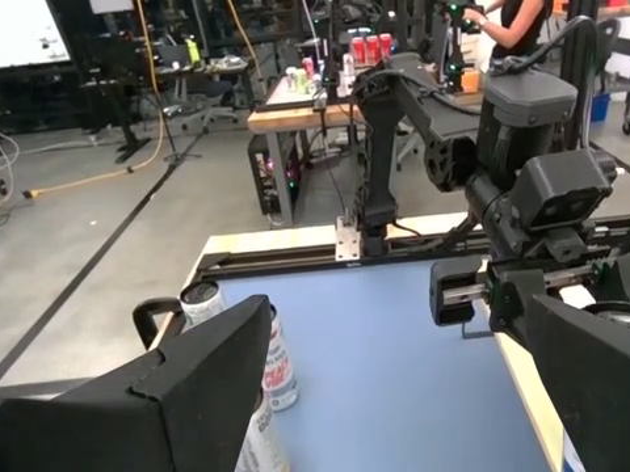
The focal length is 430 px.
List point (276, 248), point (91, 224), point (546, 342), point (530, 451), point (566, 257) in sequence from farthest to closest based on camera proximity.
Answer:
point (91, 224), point (276, 248), point (530, 451), point (566, 257), point (546, 342)

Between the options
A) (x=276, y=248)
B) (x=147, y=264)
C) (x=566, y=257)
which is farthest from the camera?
(x=147, y=264)

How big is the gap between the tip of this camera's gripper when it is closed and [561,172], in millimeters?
238

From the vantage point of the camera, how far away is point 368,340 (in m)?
0.74

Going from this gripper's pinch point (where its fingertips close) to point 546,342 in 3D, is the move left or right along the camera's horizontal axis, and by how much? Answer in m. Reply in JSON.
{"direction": "right", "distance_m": 0.031}

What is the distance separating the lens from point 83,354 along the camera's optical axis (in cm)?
195.4

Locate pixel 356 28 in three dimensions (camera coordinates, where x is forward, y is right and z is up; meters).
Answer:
(2.076, 0.206, 1.018)

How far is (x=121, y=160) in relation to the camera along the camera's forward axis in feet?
14.03

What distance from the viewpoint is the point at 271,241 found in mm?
1071

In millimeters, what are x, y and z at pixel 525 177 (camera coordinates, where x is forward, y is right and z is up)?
(299, 155, 43)

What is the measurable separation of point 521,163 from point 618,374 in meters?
0.30

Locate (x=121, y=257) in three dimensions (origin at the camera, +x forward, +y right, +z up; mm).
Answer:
(2666, -1148, -131)

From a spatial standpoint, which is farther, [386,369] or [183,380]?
[386,369]

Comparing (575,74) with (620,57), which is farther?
(620,57)

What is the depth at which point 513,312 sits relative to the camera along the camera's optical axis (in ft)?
0.98

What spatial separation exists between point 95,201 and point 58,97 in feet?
5.31

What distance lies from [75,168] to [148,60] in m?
1.36

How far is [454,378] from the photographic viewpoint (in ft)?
2.09

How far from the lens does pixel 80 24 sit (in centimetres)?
375.4

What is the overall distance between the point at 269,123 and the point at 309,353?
1.32m

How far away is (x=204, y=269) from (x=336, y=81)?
124.3 cm

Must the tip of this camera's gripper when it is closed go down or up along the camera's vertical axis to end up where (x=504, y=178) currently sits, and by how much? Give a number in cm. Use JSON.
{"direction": "up", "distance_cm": 6.9}

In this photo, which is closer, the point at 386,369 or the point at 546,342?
the point at 546,342

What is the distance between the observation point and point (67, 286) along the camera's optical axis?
8.080 ft

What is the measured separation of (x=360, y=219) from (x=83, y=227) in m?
2.88

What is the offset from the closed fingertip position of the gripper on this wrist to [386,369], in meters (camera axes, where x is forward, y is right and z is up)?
(0.569, 0.095, -0.195)

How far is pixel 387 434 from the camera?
1.898 feet
